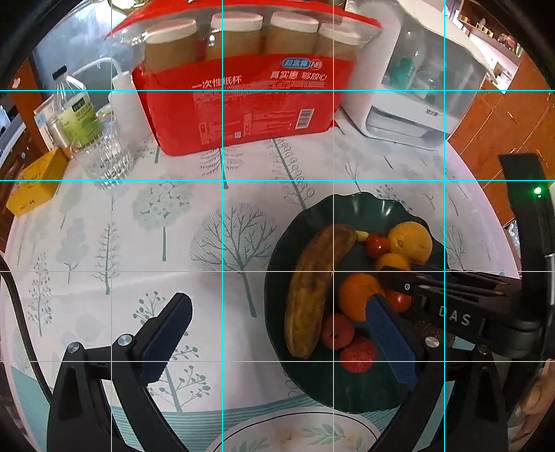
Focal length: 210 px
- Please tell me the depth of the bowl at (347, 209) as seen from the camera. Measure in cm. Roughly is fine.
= 23
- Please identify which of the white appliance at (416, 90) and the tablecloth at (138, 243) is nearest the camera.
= tablecloth
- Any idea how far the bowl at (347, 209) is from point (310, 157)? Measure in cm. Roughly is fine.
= 11
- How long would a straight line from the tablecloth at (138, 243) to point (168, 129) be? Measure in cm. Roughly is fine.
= 15
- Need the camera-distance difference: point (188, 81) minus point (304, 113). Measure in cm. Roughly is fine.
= -10
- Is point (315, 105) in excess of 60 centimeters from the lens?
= No
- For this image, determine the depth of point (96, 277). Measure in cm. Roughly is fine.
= 18
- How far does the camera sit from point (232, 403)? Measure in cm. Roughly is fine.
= 15
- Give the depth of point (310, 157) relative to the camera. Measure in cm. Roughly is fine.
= 30
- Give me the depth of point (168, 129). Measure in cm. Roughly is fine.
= 22
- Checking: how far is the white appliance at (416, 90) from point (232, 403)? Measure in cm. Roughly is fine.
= 50
